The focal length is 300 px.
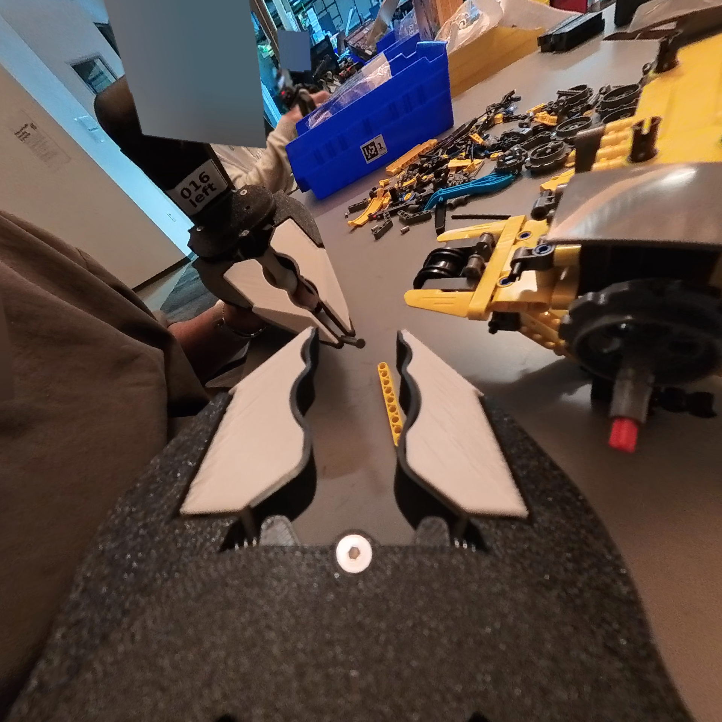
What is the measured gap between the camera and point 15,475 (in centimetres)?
17.4

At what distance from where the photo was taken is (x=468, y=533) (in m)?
0.064

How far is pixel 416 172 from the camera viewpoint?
44.0 centimetres

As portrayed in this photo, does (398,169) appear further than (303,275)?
Yes

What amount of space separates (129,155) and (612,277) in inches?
9.56

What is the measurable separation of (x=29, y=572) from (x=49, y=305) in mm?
178

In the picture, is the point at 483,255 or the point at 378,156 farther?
the point at 378,156

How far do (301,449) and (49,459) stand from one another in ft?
0.707

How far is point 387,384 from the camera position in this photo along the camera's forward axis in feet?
0.712

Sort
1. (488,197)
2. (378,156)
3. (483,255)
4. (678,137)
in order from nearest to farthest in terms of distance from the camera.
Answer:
(678,137) < (483,255) < (488,197) < (378,156)

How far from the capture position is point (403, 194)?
0.417 metres

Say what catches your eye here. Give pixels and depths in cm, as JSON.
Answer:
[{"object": "axle", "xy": [353, 342], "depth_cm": 17.1}, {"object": "blue bin", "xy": [375, 129], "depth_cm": 50.1}, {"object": "yellow beam", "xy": [390, 396], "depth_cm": 20.9}]

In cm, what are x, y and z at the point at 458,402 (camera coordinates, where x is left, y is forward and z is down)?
(-2.9, 9.1, 1.2)

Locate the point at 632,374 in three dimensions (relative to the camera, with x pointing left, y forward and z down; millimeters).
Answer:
(-71, 80, 4)

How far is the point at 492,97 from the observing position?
513mm

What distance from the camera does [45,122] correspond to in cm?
279.2

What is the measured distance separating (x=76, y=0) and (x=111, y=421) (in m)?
5.769

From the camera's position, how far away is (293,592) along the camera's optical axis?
0.047m
